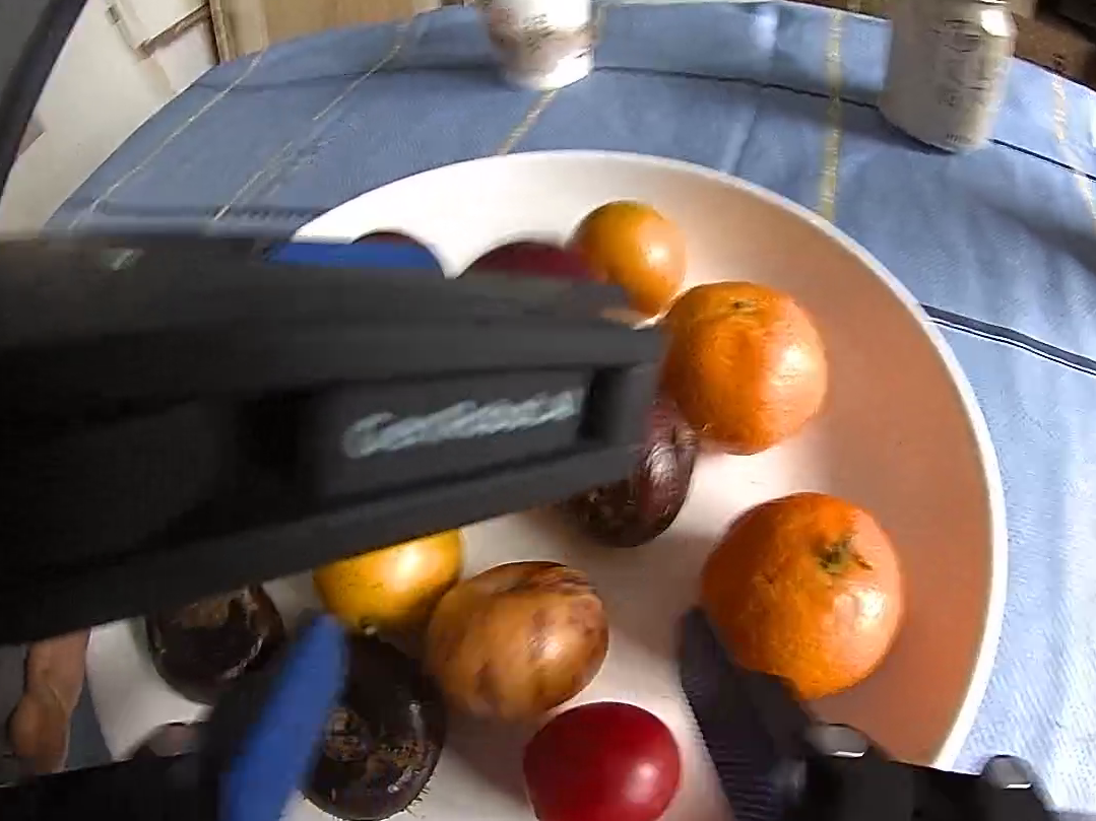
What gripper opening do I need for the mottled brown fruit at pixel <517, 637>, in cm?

I'd put it at 3.7 centimetres.

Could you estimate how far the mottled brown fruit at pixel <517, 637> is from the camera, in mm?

Depth: 115 millimetres.

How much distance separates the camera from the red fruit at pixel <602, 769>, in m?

I'd say 0.107 metres.

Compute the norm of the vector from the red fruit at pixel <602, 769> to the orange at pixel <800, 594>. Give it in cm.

Around 5.0 centimetres, point to point.

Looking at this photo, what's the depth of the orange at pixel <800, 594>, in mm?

Depth: 109 millimetres.

